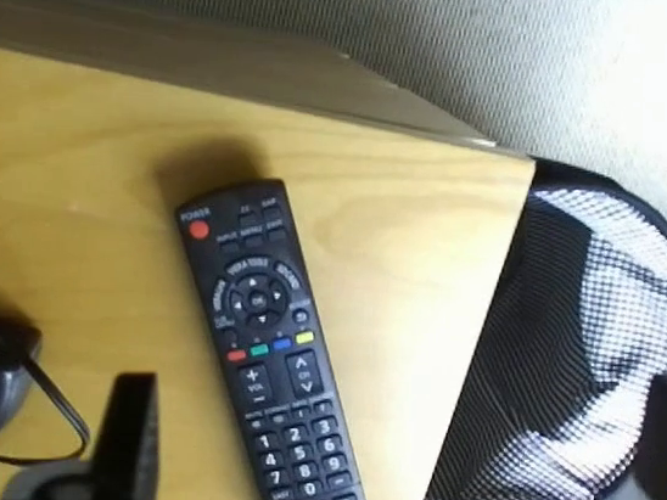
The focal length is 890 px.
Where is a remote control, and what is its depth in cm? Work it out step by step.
Location: (278, 380)
Opposite edges: (228, 397), (331, 371)
Size in pixels = √((331 - 228)² + (397 - 371)²) = 106 px
Actual size ≈ 4.9 cm
Distance = focal length × actual size / size in pixels = 890 × 4.9 / 106 = 41.1 cm
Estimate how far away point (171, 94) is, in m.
0.391
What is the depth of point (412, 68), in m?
1.111
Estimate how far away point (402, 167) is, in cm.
40.3
